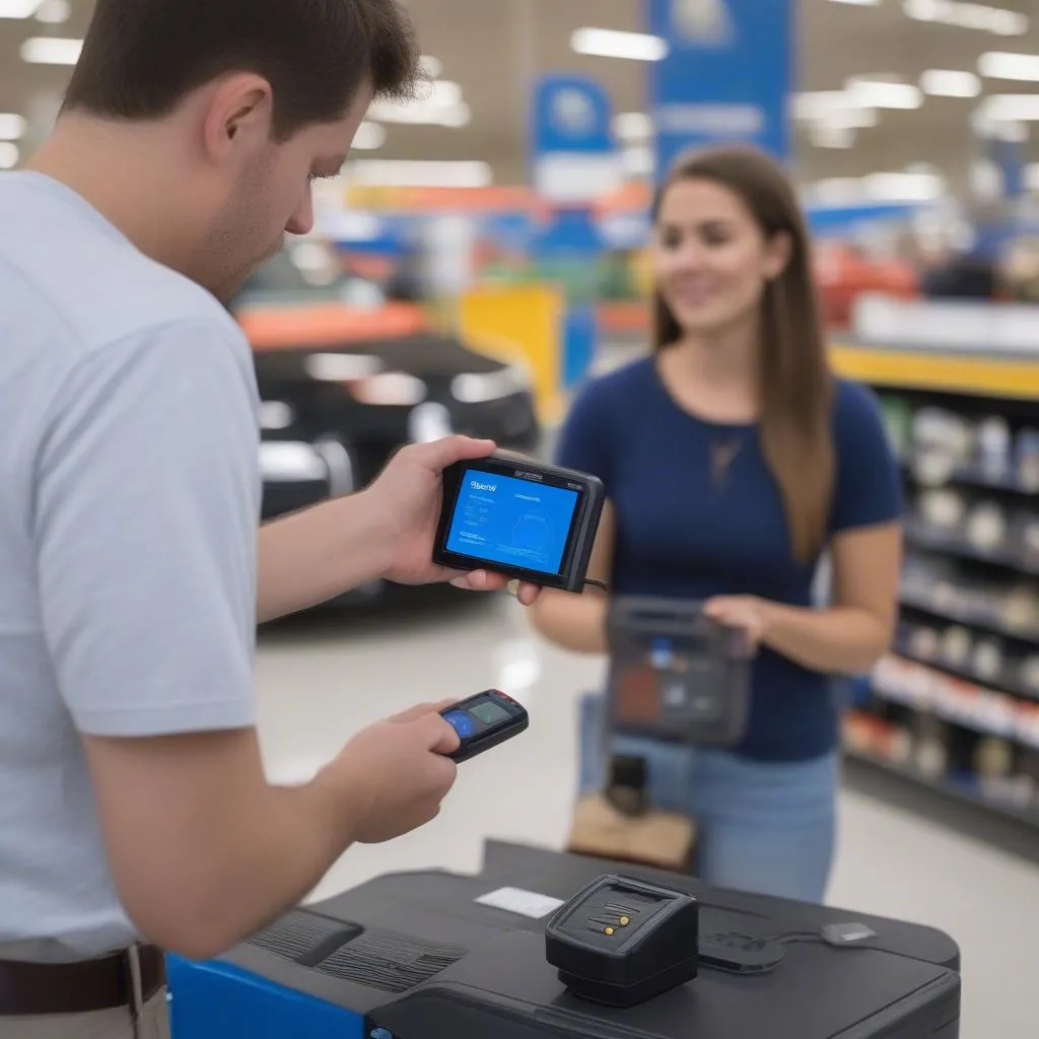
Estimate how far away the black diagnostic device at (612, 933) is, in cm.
115.9
